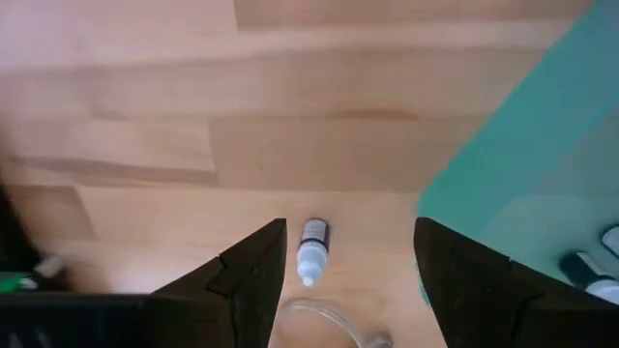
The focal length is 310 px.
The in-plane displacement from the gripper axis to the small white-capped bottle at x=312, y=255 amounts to 1 cm left and 5 cm down.
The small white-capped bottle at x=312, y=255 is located 7 cm from the end effector's fingertips.
